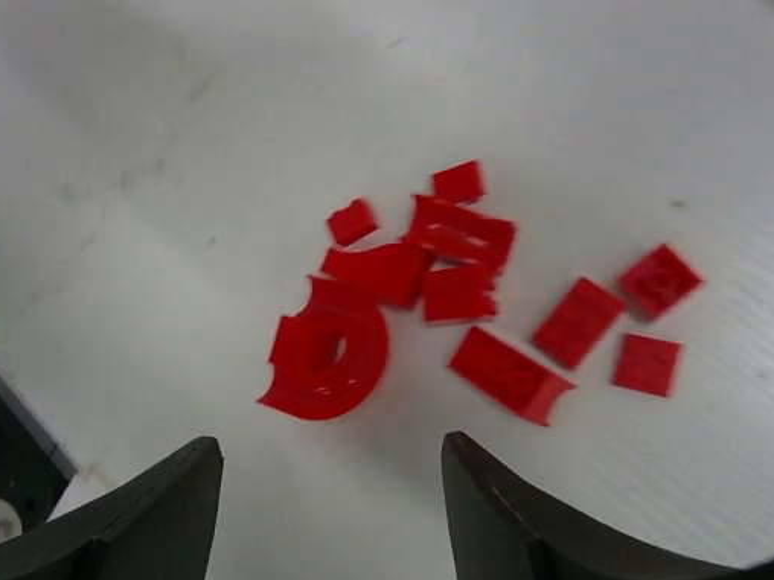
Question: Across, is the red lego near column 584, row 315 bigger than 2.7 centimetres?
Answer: no

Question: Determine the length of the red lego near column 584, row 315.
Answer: around 2.5 centimetres

